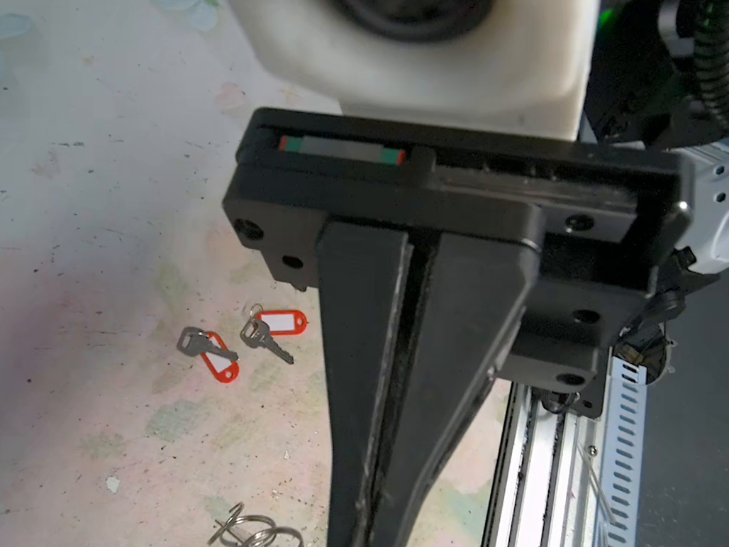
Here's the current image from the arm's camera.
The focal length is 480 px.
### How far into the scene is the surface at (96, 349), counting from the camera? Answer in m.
0.394 m

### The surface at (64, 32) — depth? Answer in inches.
21.4 in

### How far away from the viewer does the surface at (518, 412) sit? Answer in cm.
45.1 cm

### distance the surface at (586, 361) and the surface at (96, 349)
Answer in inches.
15.6 in

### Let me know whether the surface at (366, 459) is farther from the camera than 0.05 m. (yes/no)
Yes

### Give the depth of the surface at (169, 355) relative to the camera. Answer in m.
0.405 m

